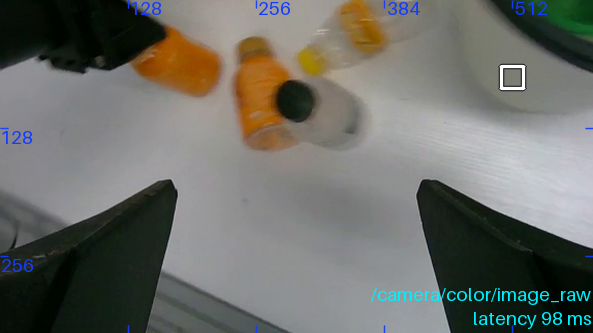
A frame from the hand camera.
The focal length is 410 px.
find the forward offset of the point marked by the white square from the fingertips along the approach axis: 20.6 centimetres
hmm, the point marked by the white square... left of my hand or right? right
